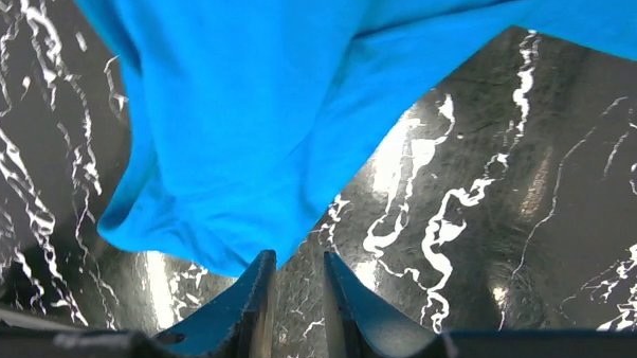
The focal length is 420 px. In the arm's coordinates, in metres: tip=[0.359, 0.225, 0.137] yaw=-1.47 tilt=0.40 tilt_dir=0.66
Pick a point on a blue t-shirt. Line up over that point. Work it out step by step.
Blue t-shirt: at (273, 61)
Spot straight below the gripper: (339, 150)
Offset right in the image ≈ -0.029 m
Offset up in the image ≈ 0.053 m
Image right, in the arm's axes = (cos(yaw), sin(yaw)) = (cos(-1.47), sin(-1.47)) = (0.101, -0.995)
Image up, in the arm's axes = (-sin(yaw), cos(yaw)) = (0.995, 0.101)
Move = offset right × image right + offset up × image up = -0.029 × (0.101, -0.995) + 0.053 × (0.995, 0.101) = (0.050, 0.034) m
Goal = tip + move = (0.359, 0.225) + (0.050, 0.034) = (0.409, 0.259) m
Distance to move = √(0.050² + 0.034²) = 0.060 m
Lined up before moving (within 0.02 m)? 0.060 ≥ 0.02, so no
